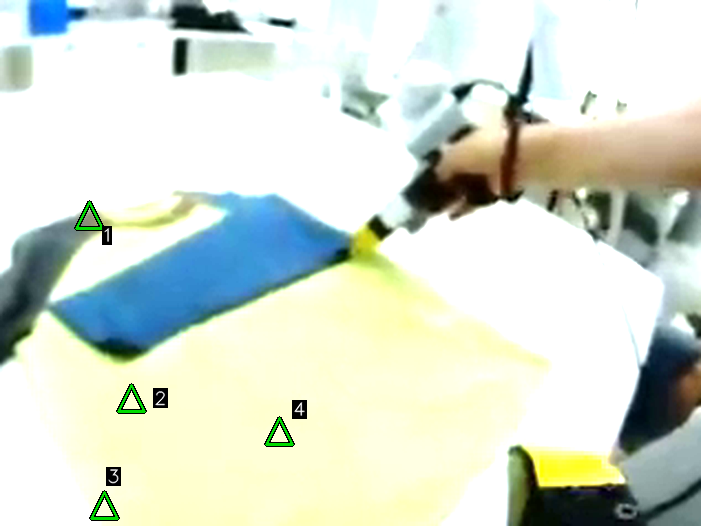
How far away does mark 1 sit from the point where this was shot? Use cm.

I'd say 42.8 centimeters.

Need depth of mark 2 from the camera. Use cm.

Roughly 26.6 centimeters from the viewpoint.

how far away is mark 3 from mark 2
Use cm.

Around 8.0 centimeters.

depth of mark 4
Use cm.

Its depth is about 28.0 centimeters.

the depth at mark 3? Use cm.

About 20.0 centimeters from the camera.

